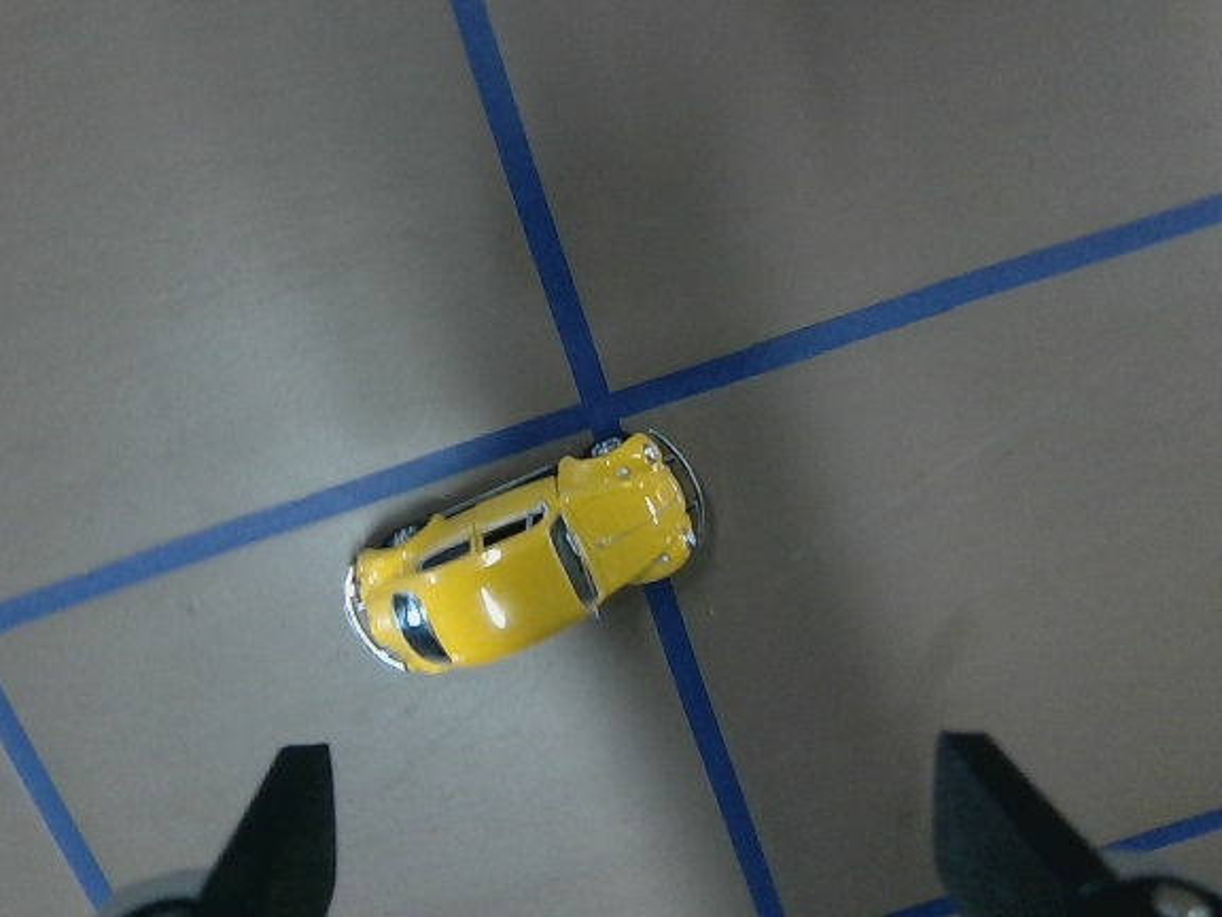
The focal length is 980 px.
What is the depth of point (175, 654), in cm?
35.2
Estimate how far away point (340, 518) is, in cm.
34.3
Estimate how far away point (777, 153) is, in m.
0.32
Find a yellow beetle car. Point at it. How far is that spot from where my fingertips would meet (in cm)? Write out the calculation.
Where the fingertips would meet: pixel (625, 764), depth ≈ 16.0 cm
Yellow beetle car: pixel (469, 586), depth ≈ 30.8 cm
Forward = object depth − fingertip depth = 30.8 − 16.0 = 14.8 cm
Right of the fingertips ≈ -3.7 cm
Down from the fingertips ≈ -0.3 cm
Total distance = √(forward² + right² + down²) = √(14.8² + (-3.7)² + (-0.3)²) = 15.3 cm
